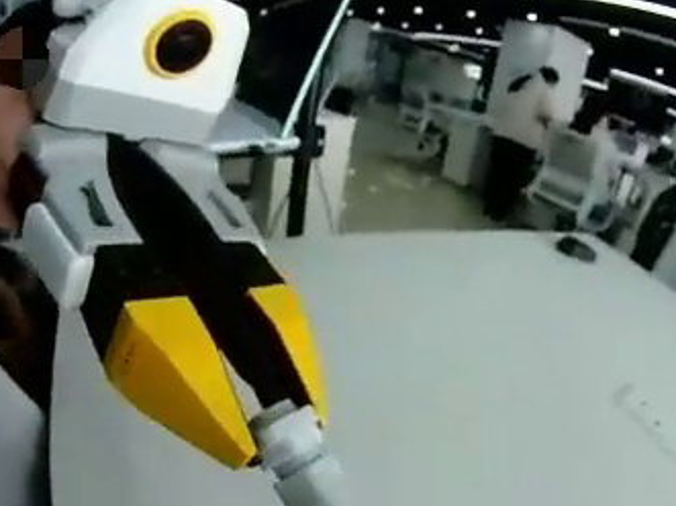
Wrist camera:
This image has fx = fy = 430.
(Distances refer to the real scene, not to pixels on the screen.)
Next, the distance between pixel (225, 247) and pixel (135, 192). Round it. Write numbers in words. four centimetres
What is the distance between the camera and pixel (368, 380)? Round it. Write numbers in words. thirty-nine centimetres
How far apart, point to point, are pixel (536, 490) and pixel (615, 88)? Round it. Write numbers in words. four hundred centimetres
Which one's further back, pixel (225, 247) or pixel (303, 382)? pixel (225, 247)
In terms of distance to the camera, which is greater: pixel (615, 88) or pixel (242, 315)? pixel (615, 88)
